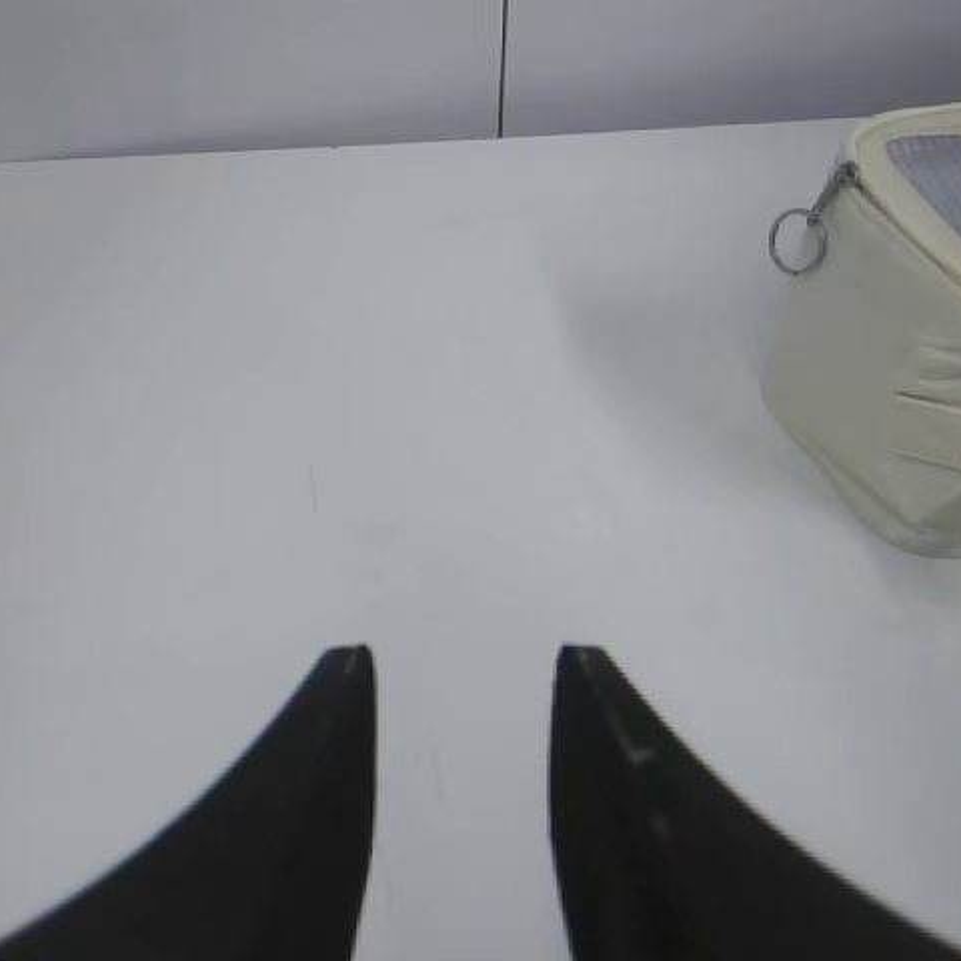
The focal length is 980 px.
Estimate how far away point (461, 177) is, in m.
0.665
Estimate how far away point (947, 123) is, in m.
0.432
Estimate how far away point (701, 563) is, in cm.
44.2
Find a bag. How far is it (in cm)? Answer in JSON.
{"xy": [937, 339], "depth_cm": 38.6}
